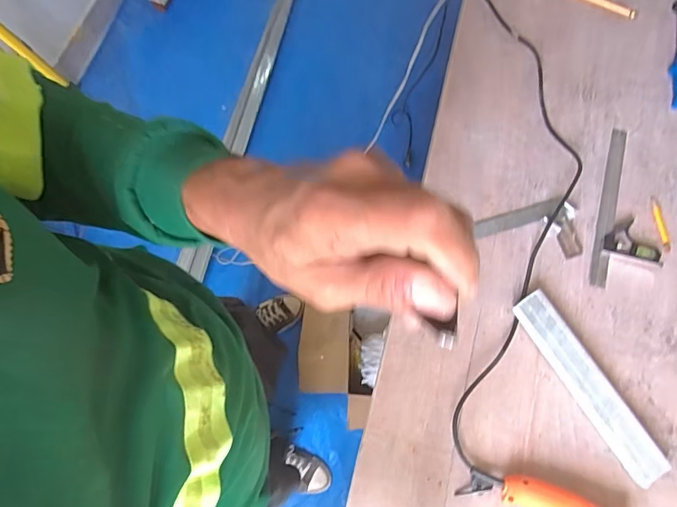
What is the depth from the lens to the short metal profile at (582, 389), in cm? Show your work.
Opposite edges: (523, 298), (658, 481)
Actual size across the line of sight ≈ 33.9 cm
Apparent size = sqrt((658 - 523)^2 + (481 - 298)^2) = 227 px
Focal length ≈ 450 px
Depth = focal length * actual size / apparent size = 450 * 33.9 / 227 = 67.2 cm
